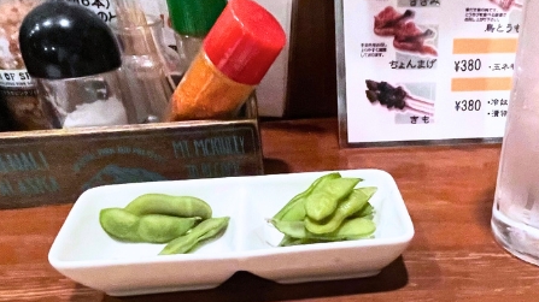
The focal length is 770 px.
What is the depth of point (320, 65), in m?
0.466
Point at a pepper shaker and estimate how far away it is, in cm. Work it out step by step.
Pixel: (74, 65)
Edge pixels: (44, 3), (104, 125)
Size in pixels = √((104 - 44)² + (125 - 3)²) = 136 px
Physical size ≈ 6.5 cm
Depth = focal length · physical size / size in pixels = 770 · 6.5 / 136 = 36.8 cm
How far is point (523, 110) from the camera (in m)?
0.334
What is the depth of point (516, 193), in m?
0.353
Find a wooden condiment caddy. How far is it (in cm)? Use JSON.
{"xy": [87, 149], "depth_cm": 37.3}
